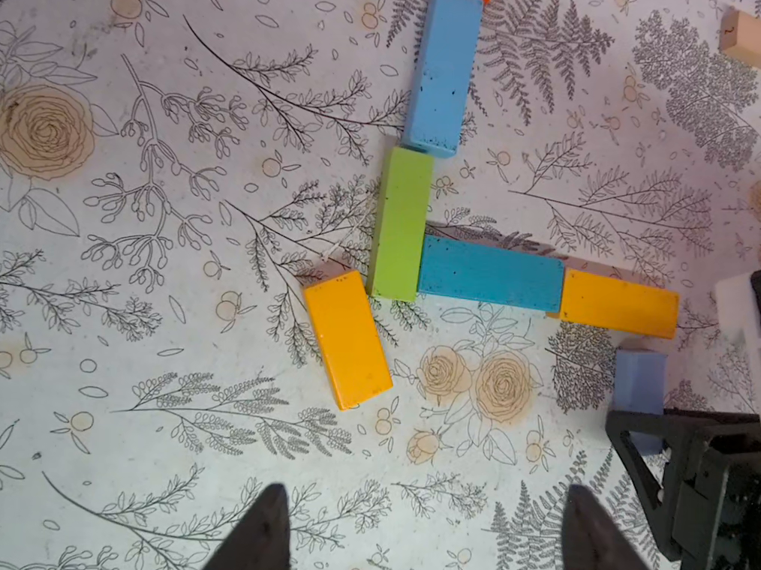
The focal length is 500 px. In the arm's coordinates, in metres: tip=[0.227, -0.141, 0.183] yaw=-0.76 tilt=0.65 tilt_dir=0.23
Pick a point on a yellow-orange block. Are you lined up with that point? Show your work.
Yellow-orange block: at (336, 300)
Spot straight below the gripper: (301, 347)
Error right in the picture ≈ 0.015 m
Error up in the picture ≈ 0.023 m
Picture right, in the arm's axes = (cos(yaw), sin(yaw)) = (cos(-0.76), sin(-0.76)) = (0.725, -0.689)
Picture up, in the arm's axes = (-sin(yaw), cos(yaw)) = (0.689, 0.725)
Move = error right × picture right + error up × picture up = 0.015 × (0.725, -0.689) + 0.023 × (0.689, 0.725) = (0.027, 0.006) m
Goal = tip + move = (0.227, -0.141) + (0.027, 0.006) = (0.254, -0.135) m
Length of the move = √(0.027² + 0.006²) = 0.028 m
Lined up (within 0.02 m)? 0.028 ≥ 0.02, so no
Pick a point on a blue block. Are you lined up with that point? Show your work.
Blue block: at (456, 9)
Spot straight below the gripper: (301, 347)
Error right in the picture ≈ 0.080 m
Error up in the picture ≈ 0.170 m
Picture right, in the arm's axes = (cos(yaw), sin(yaw)) = (cos(-0.76), sin(-0.76)) = (0.725, -0.689)
Picture up, in the arm's axes = (-sin(yaw), cos(yaw)) = (0.689, 0.725)
Move = error right × picture right + error up × picture up = 0.080 × (0.725, -0.689) + 0.170 × (0.689, 0.725) = (0.175, 0.068) m
Goal = tip + move = (0.227, -0.141) + (0.175, 0.068) = (0.402, -0.073) m
Length of the move = √(0.175² + 0.068²) = 0.188 m
Lined up (within 0.02 m)? 0.188 ≥ 0.02, so no
